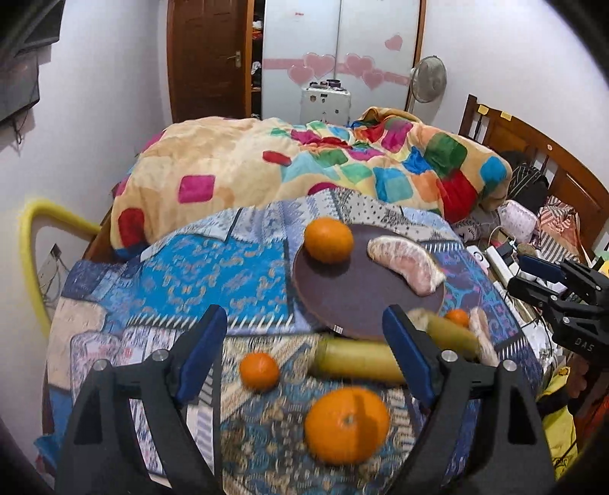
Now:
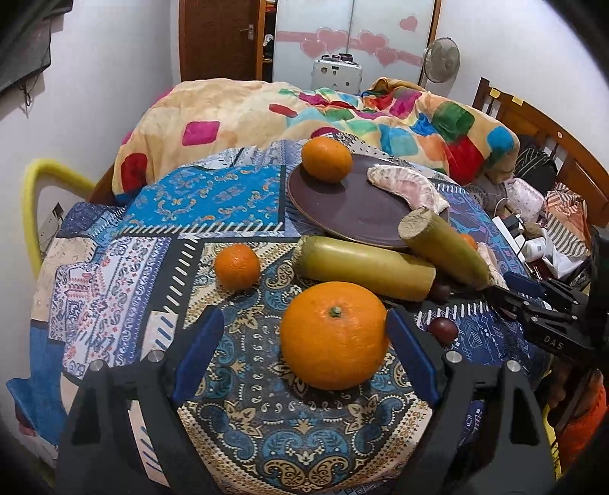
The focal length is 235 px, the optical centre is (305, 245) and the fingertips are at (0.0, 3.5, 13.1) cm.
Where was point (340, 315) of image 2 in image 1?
[352, 423]
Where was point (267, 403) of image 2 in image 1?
[297, 472]
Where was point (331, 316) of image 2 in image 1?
[345, 424]
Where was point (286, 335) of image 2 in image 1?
[310, 436]
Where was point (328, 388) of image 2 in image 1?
[343, 463]
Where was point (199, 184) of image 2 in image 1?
[205, 270]
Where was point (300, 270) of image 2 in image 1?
[314, 371]
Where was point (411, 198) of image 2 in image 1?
[409, 275]
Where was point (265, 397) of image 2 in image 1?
[295, 468]
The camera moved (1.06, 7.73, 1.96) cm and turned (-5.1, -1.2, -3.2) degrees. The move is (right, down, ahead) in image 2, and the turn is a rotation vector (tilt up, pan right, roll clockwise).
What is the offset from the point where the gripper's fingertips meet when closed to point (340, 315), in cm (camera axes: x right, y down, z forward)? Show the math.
Match in image 1: (352, 423)
Lens distortion: too large to triangulate
Depth ≈ 11.7 cm
Right of the camera = (x − centre x) × depth ÷ focal length = (340 − 305) × 11.7 ÷ 235 = 1.7 cm
Down from the camera = (y − centre y) × depth ÷ focal length = (315 − 245) × 11.7 ÷ 235 = 3.5 cm
Offset = (right, down, depth) − fingertips = (1.7, 3.5, 11.7) − (0.0, 3.5, 13.1) = (1.7, 0.0, -1.4) cm
Between the fingers? yes
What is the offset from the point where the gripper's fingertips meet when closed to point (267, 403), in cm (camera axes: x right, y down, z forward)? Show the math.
Match in image 1: (297, 472)
Lens distortion: too large to triangulate
Depth ≈ 12.2 cm
Right of the camera ≈ -2.4 cm
Down from the camera ≈ 10.0 cm
Offset = (right, down, depth) − fingertips = (-2.4, 10.0, 12.2) − (0.0, 3.5, 13.1) = (-2.4, 6.5, -0.9) cm
Between the fingers? no
